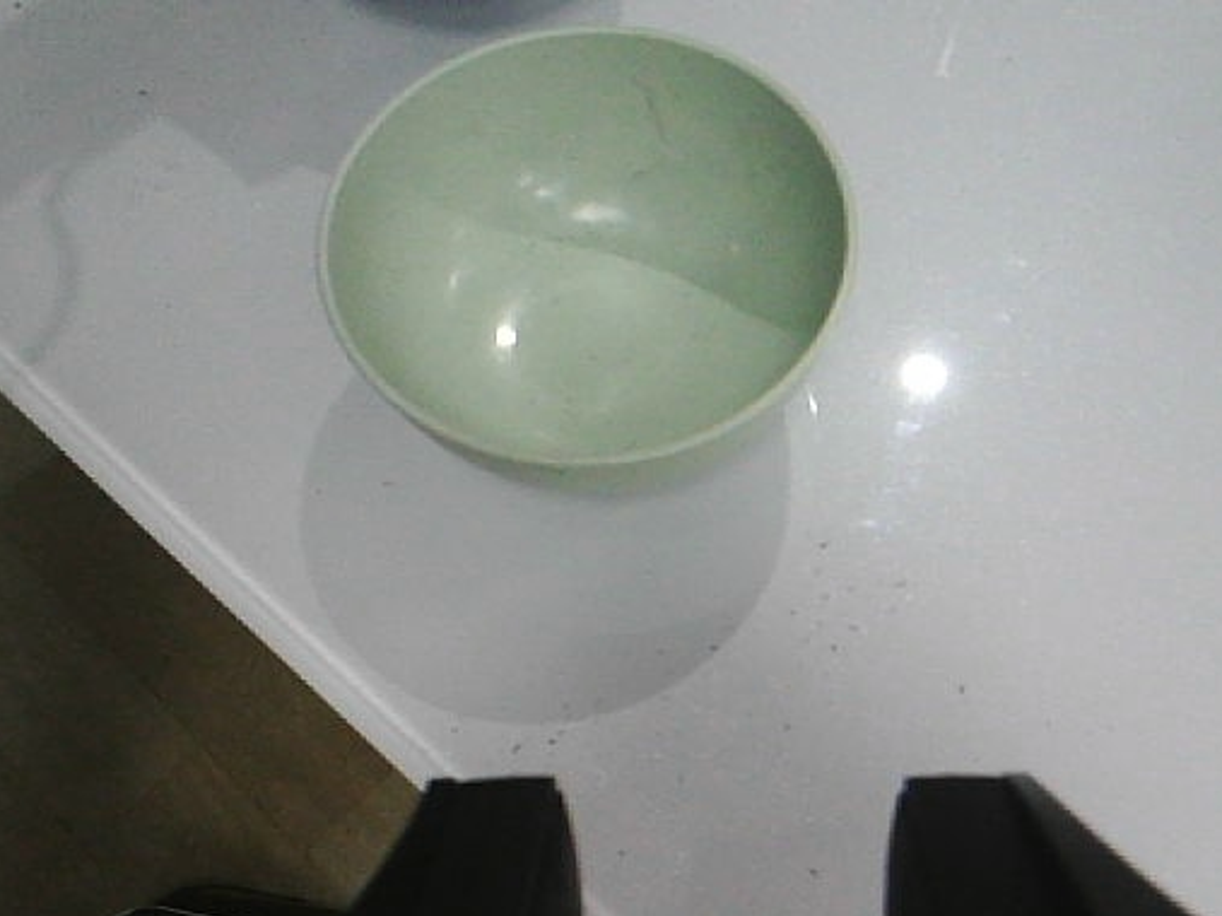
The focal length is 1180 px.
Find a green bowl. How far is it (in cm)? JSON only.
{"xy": [582, 263], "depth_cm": 34.3}
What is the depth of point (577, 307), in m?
0.34
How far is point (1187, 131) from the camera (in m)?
0.38
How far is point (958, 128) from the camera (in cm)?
38.4
